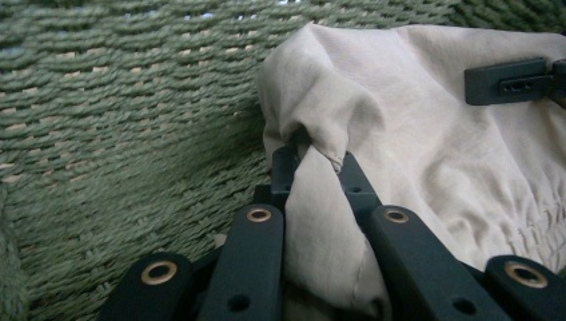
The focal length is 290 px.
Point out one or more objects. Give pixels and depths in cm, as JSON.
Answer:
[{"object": "basket wall", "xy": [134, 106], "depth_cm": 15.3}]

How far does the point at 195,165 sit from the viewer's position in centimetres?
18.3

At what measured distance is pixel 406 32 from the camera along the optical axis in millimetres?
182

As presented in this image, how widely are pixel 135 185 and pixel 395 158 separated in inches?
5.69

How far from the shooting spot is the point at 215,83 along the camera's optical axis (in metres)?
0.175

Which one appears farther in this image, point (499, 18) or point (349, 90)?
point (499, 18)

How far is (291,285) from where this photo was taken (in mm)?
72

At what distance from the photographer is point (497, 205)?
157 millimetres

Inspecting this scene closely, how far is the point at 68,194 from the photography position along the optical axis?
0.155 meters

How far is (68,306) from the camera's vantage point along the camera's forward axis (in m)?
0.128

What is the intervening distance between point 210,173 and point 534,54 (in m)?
0.217

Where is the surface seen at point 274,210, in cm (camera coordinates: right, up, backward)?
(-0.2, -1.3, -7.7)

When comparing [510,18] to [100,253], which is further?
[510,18]

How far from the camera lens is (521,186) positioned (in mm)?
166

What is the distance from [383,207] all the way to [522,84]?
165 mm

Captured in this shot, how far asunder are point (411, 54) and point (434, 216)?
0.105 meters

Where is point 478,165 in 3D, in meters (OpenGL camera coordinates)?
(0.112, -0.002, -0.165)

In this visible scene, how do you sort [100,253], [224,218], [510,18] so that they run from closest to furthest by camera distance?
[100,253]
[224,218]
[510,18]
